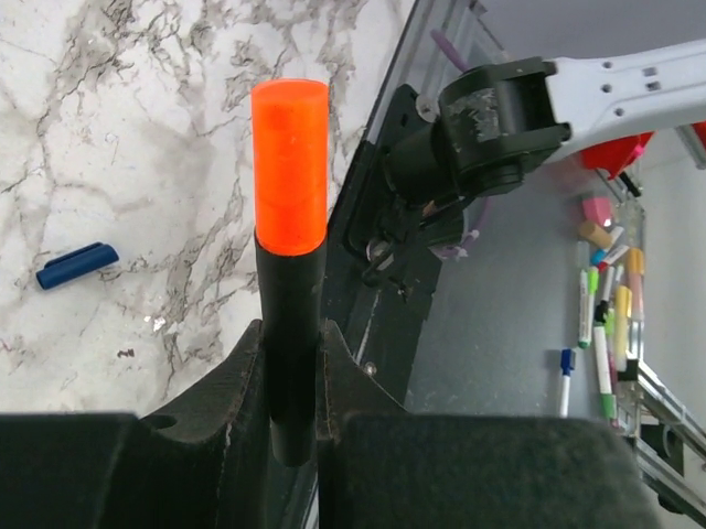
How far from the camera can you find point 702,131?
116.3 centimetres

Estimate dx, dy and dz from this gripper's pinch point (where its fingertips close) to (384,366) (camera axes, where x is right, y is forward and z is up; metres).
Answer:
(0.043, 0.248, -0.064)

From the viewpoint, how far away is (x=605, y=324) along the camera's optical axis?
67.0 centimetres

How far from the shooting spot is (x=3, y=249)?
23.6 cm

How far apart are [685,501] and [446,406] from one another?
1.716ft

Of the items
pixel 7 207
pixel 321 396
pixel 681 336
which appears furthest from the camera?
pixel 681 336

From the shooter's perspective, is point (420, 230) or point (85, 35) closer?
point (85, 35)

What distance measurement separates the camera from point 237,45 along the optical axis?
0.363m

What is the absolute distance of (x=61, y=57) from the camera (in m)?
0.273

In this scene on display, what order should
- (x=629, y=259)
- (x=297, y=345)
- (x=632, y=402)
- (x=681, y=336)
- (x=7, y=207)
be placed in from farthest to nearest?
(x=681, y=336)
(x=629, y=259)
(x=632, y=402)
(x=7, y=207)
(x=297, y=345)

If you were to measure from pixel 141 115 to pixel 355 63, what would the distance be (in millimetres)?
224

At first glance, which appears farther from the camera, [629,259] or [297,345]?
[629,259]

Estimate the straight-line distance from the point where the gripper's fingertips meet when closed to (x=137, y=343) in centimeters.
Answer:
16.8

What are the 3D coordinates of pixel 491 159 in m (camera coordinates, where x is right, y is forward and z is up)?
(0.094, 0.337, 0.072)

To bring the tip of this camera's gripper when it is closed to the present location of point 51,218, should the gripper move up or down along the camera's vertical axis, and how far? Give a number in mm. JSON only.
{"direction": "up", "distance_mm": 46}

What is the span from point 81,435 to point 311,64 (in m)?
0.423

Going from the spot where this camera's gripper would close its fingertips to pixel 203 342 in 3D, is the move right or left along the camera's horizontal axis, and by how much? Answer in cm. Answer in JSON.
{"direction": "left", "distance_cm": 7.8}

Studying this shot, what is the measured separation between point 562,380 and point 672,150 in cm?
271.5

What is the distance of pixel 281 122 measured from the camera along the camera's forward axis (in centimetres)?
8.9

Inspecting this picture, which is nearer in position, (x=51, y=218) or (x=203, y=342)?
(x=51, y=218)

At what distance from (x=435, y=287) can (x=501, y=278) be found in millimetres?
117

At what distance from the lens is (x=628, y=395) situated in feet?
2.243

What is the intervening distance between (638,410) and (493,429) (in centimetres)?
79.6

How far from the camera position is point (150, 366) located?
27.5 cm

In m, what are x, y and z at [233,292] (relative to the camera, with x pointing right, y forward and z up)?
(-0.082, 0.321, -0.019)

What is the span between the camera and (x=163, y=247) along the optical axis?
11.59 inches

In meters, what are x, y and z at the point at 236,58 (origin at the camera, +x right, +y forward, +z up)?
(-0.089, 0.360, 0.157)
